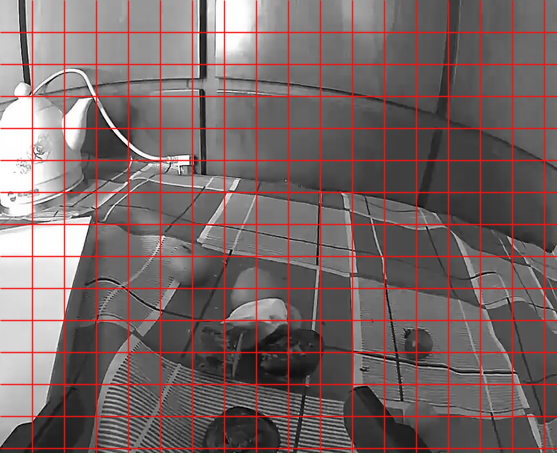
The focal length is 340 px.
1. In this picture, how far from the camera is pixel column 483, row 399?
8.8 inches.
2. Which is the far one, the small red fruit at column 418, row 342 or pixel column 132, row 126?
Pixel column 132, row 126.
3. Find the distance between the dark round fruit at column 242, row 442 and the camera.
6.0 inches.
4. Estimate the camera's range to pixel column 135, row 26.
18.2 inches.
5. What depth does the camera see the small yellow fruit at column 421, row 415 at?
7.4 inches.
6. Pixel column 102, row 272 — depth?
11.2 inches.
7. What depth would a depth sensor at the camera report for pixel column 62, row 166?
16.4 inches.
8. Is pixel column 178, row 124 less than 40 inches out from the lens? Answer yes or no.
Yes.
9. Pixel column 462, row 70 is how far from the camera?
18.0 inches.
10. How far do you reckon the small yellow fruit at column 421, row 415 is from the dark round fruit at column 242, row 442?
5.0 inches.
